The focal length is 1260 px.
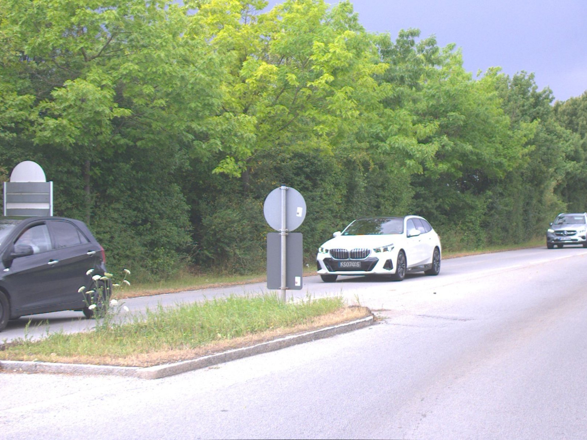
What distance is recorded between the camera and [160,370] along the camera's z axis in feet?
35.4

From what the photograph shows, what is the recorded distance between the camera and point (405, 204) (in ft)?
150

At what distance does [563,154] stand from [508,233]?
9864mm

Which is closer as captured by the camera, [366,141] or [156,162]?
[156,162]

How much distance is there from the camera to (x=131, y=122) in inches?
1129

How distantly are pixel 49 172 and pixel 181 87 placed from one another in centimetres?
356

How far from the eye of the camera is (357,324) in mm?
15437

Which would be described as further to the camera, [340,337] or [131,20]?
[131,20]

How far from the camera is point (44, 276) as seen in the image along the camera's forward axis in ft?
53.3

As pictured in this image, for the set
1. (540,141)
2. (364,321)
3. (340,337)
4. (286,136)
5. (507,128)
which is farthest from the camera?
(540,141)

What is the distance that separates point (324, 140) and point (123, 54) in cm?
1028

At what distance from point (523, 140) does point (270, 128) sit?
23.9 metres

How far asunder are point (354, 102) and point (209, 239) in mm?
5650

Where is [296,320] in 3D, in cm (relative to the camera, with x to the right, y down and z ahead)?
(3, 119, 1495)

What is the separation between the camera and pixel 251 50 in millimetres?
33510

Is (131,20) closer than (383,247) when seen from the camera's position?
Yes

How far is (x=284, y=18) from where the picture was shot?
3443cm

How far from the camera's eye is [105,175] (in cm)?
2714

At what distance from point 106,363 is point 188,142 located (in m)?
19.2

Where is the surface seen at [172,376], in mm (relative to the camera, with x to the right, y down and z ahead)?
(-1026, 1311, 10649)

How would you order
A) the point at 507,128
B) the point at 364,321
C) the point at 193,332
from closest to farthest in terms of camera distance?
the point at 193,332 < the point at 364,321 < the point at 507,128

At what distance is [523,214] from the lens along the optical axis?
2425 inches

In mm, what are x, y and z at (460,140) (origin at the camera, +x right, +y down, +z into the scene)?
(6673, -3141, 50081)
